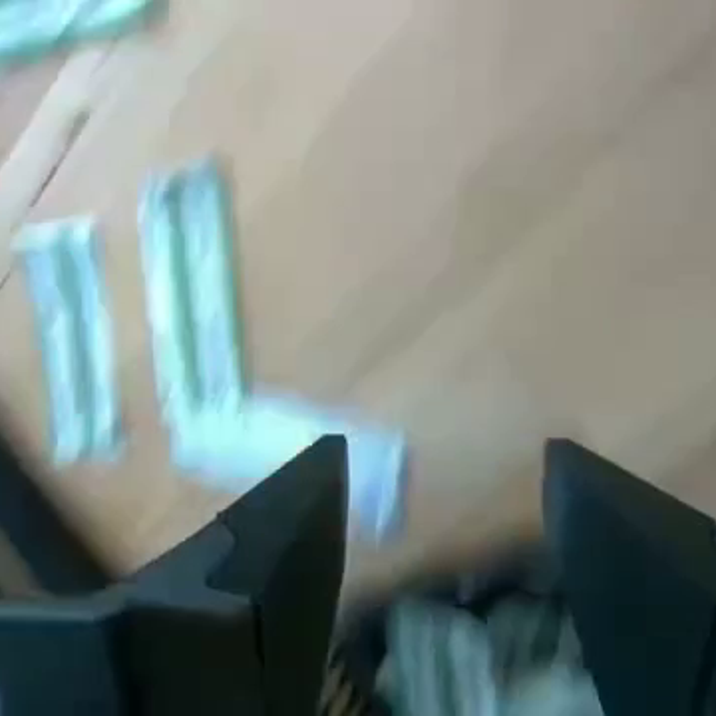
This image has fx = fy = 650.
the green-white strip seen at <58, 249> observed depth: 10 inches
